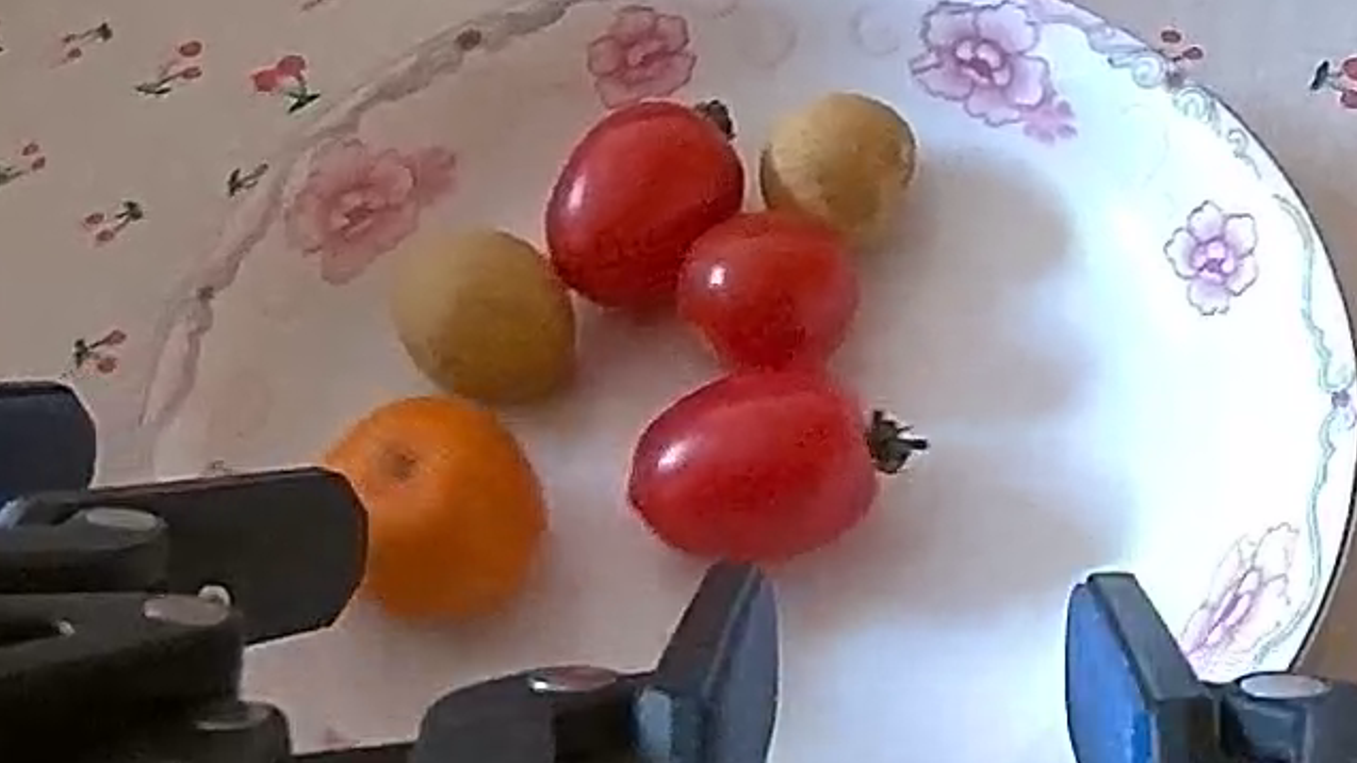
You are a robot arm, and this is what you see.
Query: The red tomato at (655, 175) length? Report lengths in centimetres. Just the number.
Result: 3.6
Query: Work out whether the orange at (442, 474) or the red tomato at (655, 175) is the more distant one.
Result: red tomato
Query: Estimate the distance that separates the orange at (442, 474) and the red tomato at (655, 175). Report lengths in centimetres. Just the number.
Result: 6.4
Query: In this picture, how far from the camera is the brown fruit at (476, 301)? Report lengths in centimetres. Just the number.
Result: 24.8
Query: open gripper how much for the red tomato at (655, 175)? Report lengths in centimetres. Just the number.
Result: 2.5
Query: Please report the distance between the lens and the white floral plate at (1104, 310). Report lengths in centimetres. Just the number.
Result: 26.3
